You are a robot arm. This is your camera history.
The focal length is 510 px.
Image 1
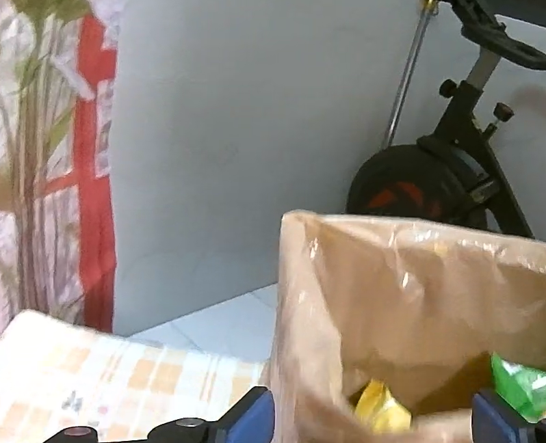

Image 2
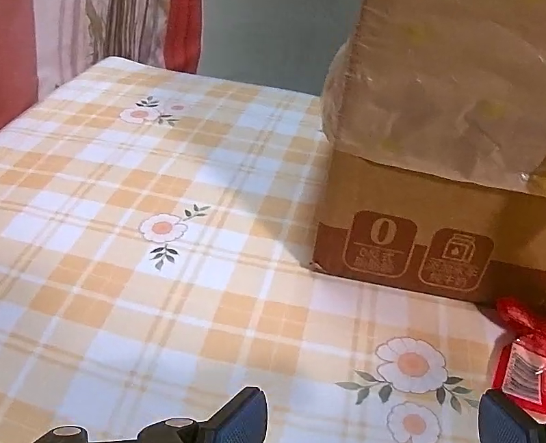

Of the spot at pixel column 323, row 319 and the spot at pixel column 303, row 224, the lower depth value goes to the spot at pixel column 323, row 319.
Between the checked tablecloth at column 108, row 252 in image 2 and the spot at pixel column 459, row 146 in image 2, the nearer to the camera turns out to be the spot at pixel column 459, row 146 in image 2.
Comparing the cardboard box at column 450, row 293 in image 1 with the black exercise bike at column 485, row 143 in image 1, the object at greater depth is the black exercise bike.
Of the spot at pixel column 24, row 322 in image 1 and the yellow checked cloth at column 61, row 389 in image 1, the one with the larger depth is the spot at pixel column 24, row 322 in image 1.
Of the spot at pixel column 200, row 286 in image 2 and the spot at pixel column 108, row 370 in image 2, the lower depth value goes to the spot at pixel column 108, row 370 in image 2.
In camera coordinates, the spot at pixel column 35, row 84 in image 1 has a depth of 53 centimeters.
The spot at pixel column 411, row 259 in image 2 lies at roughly 28 centimeters from the camera.
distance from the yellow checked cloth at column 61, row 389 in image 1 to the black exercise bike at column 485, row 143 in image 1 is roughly 116 centimeters
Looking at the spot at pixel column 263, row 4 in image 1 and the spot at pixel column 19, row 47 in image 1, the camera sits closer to the spot at pixel column 19, row 47 in image 1.
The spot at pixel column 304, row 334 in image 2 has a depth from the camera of 26 centimeters.
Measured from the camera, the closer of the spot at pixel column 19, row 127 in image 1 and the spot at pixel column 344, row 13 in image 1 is the spot at pixel column 19, row 127 in image 1.
